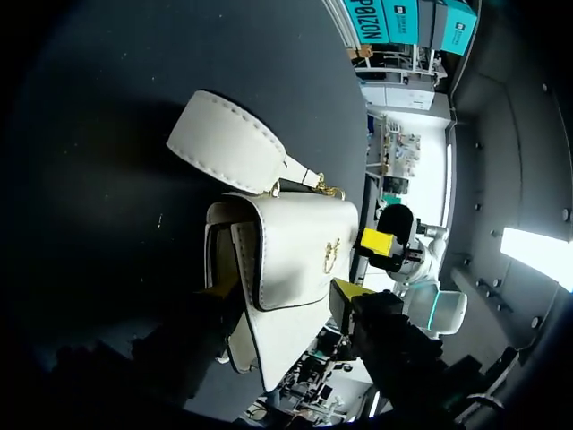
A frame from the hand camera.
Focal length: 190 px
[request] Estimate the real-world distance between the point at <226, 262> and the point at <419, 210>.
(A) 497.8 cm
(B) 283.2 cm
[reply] (A)
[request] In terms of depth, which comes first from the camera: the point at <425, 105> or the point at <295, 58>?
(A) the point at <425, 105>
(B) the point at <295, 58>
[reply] (B)
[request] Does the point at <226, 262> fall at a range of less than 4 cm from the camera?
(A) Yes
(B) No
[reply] (B)
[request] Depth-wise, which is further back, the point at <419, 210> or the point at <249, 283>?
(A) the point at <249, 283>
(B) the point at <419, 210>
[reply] (B)
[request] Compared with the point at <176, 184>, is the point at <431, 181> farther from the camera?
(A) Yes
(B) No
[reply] (A)
